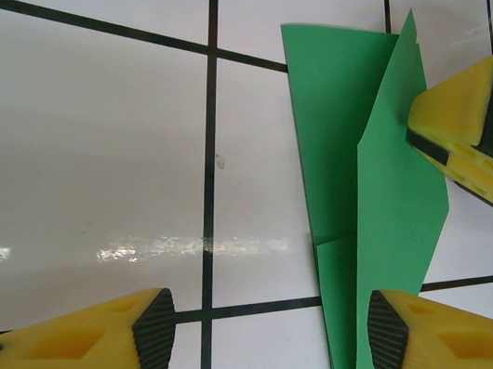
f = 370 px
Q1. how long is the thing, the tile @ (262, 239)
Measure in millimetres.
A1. Approximately 96 millimetres.

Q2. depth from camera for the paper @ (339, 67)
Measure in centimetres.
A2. The camera is 17.7 centimetres from the paper @ (339, 67).

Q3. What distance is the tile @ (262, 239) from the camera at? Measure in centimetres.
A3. Close to 14.6 centimetres.

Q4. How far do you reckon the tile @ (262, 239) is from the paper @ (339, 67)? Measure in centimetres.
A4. About 9.1 centimetres.

